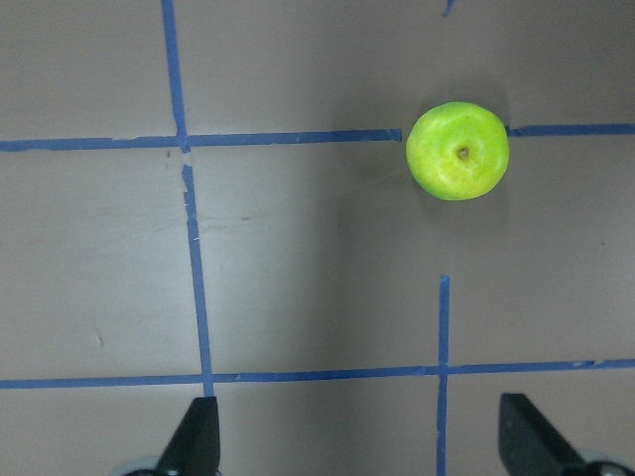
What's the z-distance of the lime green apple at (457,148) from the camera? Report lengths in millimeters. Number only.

356

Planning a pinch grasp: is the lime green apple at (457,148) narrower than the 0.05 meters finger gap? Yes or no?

no

